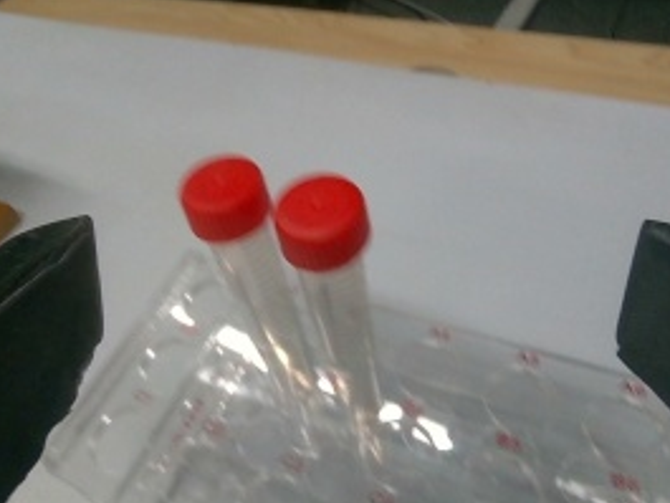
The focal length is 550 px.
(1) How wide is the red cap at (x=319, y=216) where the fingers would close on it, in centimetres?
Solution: 1.9 cm
